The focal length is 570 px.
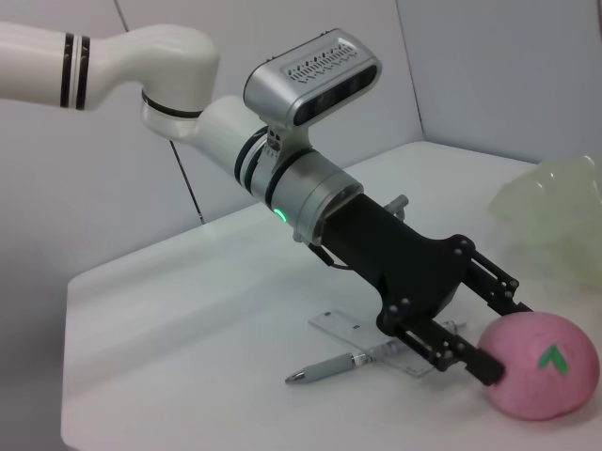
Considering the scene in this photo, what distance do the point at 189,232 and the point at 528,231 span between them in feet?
1.697

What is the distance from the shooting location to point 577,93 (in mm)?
616

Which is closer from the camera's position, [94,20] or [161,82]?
[161,82]

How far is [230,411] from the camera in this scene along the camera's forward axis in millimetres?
439

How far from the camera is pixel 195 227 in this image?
0.878 metres

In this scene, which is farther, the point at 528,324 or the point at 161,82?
the point at 161,82

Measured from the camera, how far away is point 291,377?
445 millimetres

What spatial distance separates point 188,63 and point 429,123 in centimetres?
59.3

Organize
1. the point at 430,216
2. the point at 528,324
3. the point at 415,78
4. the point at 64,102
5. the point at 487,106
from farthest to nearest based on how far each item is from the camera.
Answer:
the point at 415,78
the point at 487,106
the point at 430,216
the point at 64,102
the point at 528,324

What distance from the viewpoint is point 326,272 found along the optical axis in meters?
0.610

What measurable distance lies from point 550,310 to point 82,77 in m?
0.385

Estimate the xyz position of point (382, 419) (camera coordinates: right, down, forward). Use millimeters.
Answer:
(50, 130, 386)

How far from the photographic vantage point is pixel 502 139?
769mm

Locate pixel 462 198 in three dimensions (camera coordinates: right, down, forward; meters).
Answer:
(0.187, -0.033, 0.691)

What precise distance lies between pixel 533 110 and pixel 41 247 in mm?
669

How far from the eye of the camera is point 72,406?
0.507 meters

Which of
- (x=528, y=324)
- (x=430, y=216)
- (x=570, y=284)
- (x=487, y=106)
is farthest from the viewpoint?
(x=487, y=106)

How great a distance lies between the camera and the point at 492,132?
786mm

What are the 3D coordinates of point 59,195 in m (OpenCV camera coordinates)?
(-0.339, -0.042, 0.786)

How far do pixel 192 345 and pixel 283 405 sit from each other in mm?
152

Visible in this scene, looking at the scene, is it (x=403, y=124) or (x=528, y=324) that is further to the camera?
(x=403, y=124)

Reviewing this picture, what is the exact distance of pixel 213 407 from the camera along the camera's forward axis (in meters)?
0.449

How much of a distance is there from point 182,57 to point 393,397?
0.287 m
